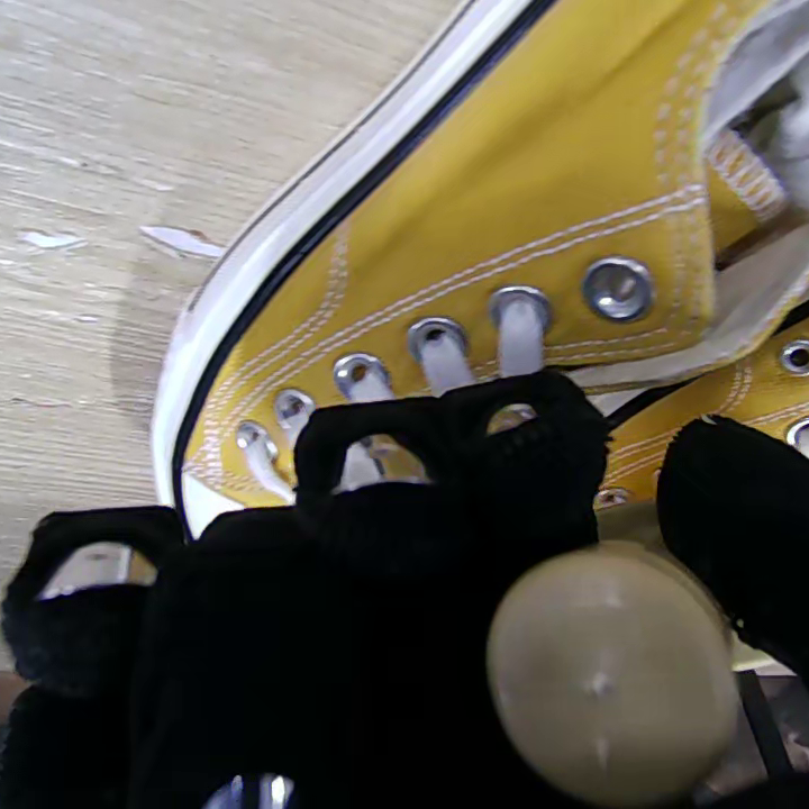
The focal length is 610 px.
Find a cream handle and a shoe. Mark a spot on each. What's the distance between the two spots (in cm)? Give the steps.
Cream handle: at (609, 670), depth ≈ 7.4 cm
Shoe: at (487, 257), depth ≈ 10.2 cm
Gap in the image plane ≈ 5.7 cm
Depth gap = 10.2 - 7.4 = 2.8 cm
Total distance = √(gap in the image plane² + depth gap²) = √(5.7² + 2.8²) = 6.4 cm
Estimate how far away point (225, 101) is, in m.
0.127
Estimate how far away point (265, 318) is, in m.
0.127
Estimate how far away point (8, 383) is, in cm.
18.7
